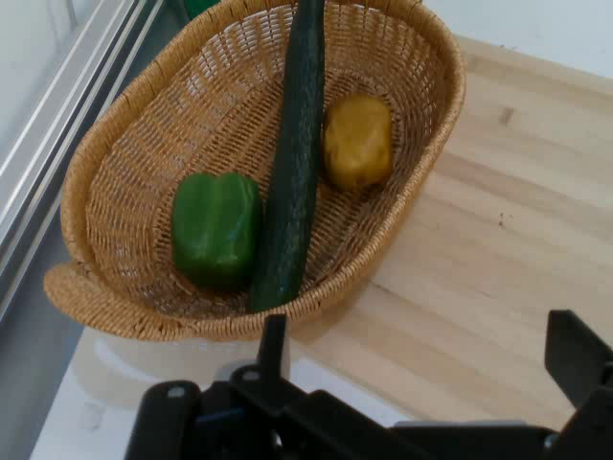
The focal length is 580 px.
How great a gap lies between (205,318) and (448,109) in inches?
9.55

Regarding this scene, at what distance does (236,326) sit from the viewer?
358mm

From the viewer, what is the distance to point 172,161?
53.2cm

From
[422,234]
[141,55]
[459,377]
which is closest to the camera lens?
[459,377]

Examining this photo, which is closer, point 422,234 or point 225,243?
point 225,243

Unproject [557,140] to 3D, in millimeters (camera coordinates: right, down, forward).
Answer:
(217, -78, 506)

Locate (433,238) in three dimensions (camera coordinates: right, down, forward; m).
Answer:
(0.103, 0.007, 0.473)

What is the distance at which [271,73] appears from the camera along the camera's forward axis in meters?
0.579

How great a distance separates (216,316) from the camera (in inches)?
17.19

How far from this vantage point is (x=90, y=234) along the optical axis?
0.459 m

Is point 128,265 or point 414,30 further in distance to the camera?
point 414,30

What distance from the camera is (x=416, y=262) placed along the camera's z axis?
46.4 cm

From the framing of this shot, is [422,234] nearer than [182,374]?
No

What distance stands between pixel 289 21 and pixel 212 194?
0.744 ft

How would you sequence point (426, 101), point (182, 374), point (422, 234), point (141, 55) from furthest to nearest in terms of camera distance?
point (141, 55), point (426, 101), point (422, 234), point (182, 374)

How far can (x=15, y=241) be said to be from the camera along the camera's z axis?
22.12 inches

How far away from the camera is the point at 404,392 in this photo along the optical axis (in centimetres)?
41.0

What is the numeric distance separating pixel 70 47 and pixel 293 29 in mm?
355

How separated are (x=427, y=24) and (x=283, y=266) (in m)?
0.250

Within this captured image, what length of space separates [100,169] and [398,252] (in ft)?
0.842

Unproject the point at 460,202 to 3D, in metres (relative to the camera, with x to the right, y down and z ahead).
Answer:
(0.129, -0.023, 0.488)

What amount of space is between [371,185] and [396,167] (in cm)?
3.8

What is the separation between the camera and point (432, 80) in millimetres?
514
